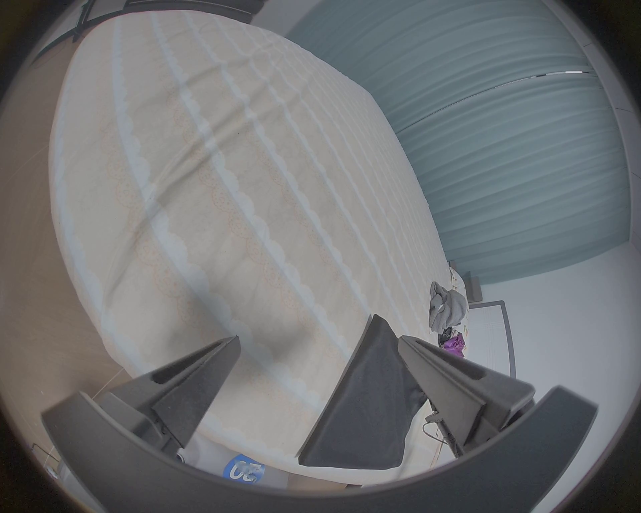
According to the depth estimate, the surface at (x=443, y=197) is 126.2 cm from the camera.
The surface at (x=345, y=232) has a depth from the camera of 26.3 cm.
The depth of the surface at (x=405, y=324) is 36.5 cm.
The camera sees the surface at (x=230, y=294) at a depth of 13.2 cm.
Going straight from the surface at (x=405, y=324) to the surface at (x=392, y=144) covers 84.8 cm.
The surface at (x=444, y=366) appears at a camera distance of 5.3 cm.
